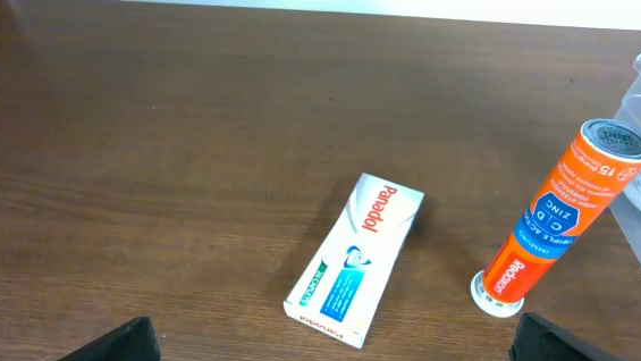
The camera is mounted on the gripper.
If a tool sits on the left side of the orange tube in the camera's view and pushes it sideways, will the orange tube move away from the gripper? yes
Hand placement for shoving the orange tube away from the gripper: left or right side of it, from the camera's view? left
